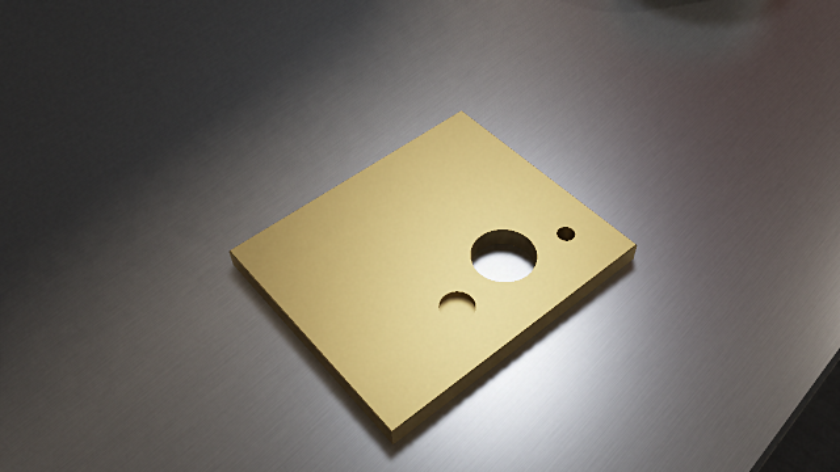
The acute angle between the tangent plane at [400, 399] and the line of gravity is 90 degrees.
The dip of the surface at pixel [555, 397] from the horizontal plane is 0 degrees.
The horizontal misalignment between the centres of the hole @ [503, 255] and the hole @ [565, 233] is 3.1 cm.
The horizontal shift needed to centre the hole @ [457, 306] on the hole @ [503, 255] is 3.4 cm.
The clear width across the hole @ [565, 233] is 0.8 cm.
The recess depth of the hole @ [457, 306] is 0.4 cm.
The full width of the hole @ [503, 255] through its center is 3.0 cm.
